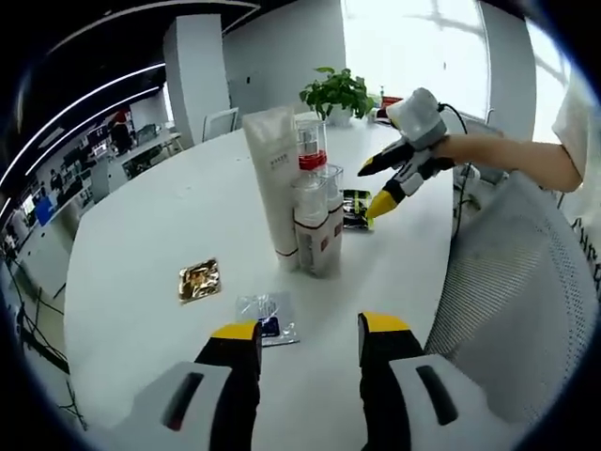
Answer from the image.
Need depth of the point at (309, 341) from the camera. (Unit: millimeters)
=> Looks like 174 millimeters.
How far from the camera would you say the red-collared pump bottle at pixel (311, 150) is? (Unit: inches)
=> Depth: 7.8 inches.
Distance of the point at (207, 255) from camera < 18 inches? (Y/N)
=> Y
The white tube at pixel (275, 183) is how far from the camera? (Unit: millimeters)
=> I'd estimate 171 millimeters.
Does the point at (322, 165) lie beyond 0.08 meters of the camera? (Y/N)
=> Y
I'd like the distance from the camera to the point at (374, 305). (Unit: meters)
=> Approximately 0.199 meters.
